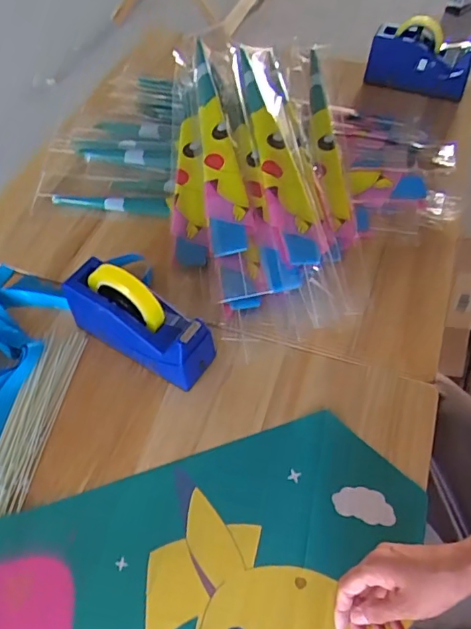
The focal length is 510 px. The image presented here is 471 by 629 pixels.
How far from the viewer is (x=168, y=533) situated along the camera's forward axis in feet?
1.919

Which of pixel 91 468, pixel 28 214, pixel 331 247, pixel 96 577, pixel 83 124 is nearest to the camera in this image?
pixel 96 577

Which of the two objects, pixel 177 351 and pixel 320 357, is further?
pixel 320 357

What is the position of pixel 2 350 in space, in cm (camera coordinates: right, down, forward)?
(-32.8, 5.0, 72.2)

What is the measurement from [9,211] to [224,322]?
17.88 inches

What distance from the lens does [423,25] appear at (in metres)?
1.063

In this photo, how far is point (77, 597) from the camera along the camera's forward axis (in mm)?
545

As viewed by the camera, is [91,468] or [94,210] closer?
[91,468]

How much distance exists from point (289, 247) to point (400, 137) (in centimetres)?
41.9

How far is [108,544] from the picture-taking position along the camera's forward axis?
57.5 centimetres

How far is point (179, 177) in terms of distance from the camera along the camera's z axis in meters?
0.932

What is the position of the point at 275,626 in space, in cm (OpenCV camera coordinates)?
(4.2, 32.3, 52.5)

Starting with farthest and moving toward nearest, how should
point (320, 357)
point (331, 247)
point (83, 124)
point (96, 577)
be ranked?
point (83, 124) → point (331, 247) → point (320, 357) → point (96, 577)

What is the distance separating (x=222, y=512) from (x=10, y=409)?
31.4cm

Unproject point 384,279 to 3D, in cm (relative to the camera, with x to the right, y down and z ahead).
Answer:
(23.5, -5.5, 81.3)

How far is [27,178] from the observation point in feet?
3.085

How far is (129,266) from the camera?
838 mm

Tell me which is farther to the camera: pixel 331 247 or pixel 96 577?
pixel 331 247

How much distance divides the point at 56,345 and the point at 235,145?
457mm

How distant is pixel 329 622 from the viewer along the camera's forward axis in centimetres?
52.3

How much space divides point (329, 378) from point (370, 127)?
586 millimetres

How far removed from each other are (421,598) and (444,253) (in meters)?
0.559

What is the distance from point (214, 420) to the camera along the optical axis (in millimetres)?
692
